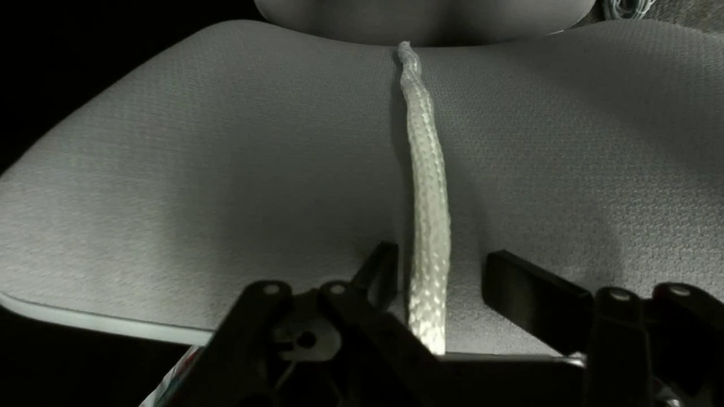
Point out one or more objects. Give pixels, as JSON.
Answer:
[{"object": "thin white braided string", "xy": [431, 214]}]

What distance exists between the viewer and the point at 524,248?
156mm

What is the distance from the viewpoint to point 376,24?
23.65 inches

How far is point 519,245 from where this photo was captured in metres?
0.156

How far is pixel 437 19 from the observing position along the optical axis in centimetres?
58.9
